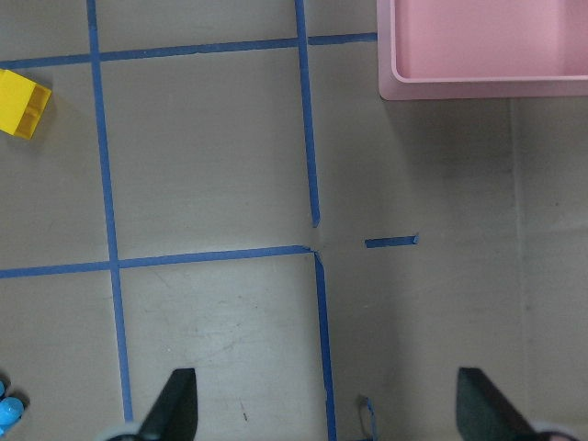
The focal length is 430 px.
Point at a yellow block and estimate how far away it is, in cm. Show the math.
Pixel: (23, 96)
Edges: (3, 130), (27, 78)
Span in the image = √((27 - 3)² + (130 - 78)²) = 57 px
True span ≈ 6.2 cm
Distance = focal length × true span / span in the image = 430 × 6.2 / 57 = 46.8 cm
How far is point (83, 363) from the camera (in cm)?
50.5
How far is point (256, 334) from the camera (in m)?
0.506
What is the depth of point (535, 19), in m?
0.494
